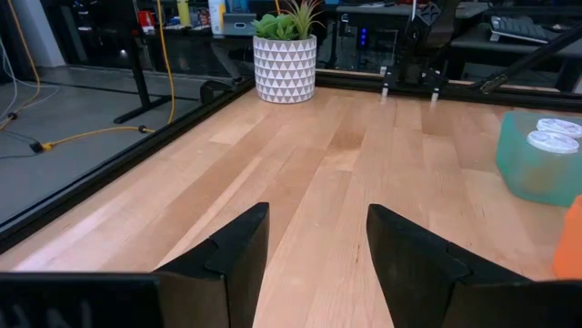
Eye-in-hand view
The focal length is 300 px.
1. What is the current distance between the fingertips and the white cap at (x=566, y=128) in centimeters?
approx 41.5cm
